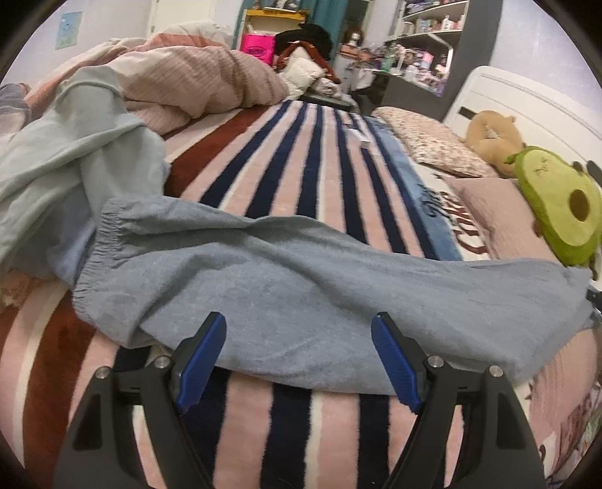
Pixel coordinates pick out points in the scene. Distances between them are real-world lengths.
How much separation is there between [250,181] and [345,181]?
182 millimetres

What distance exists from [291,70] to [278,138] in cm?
129.5

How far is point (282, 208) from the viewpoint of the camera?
1.062 feet

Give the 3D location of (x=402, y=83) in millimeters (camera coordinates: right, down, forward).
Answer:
(558, -917, 901)

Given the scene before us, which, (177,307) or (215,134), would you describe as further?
(215,134)

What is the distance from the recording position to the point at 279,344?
161 mm

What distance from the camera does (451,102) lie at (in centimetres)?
89.7

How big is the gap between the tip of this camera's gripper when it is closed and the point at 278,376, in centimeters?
5.7

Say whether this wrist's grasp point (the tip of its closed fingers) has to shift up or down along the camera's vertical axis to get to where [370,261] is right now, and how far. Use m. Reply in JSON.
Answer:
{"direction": "up", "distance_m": 0.025}

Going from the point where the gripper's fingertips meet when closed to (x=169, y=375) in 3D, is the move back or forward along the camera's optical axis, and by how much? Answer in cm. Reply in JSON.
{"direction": "back", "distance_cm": 6.5}

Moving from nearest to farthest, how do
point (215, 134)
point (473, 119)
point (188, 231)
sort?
point (188, 231) → point (215, 134) → point (473, 119)

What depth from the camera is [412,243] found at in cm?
33.3

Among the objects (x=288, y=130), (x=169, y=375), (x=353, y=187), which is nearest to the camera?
(x=169, y=375)

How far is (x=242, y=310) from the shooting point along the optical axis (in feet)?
0.559

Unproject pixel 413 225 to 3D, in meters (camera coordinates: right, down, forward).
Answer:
(0.202, -0.049, 0.370)

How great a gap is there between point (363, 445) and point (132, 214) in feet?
0.942

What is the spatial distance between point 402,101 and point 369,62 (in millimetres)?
1381

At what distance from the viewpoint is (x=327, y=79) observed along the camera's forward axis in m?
1.353

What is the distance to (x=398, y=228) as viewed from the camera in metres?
0.351

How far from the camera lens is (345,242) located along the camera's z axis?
25.6 cm

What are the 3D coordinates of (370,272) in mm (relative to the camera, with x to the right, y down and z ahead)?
(75, 21, 235)

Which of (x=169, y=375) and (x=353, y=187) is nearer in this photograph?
(x=169, y=375)

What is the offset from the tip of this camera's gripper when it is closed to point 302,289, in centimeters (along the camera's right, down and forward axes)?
(0.3, -0.4, 6.0)

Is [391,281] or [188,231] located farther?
[391,281]

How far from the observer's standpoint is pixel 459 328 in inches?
6.84

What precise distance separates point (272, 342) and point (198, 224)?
12.1 cm

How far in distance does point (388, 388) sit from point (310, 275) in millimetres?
120
